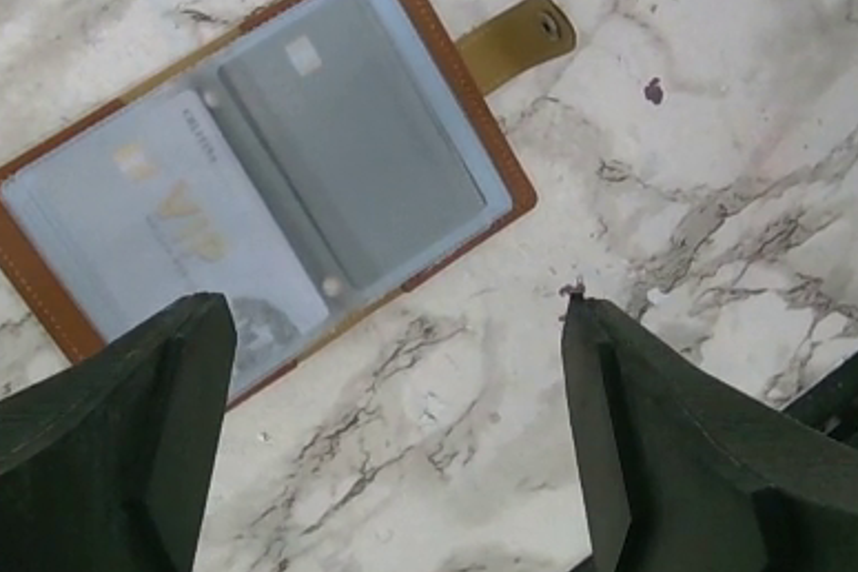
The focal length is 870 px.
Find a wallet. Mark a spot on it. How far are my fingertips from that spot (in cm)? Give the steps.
Where the fingertips would meet: at (395, 318), depth ≈ 14.9 cm
Wallet: at (311, 162), depth ≈ 27.9 cm
Forward = object depth - fingertip depth = 27.9 - 14.9 = 13.0 cm
Right of the fingertips ≈ -3.3 cm
Down from the fingertips ≈ -3.3 cm
Straight-line distance = √(forward² + right² + down²) = √(13.0² + (-3.3)² + (-3.3)²) = 13.8 cm
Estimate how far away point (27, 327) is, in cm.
27.2
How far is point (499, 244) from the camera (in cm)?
31.0
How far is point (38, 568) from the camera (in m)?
0.08
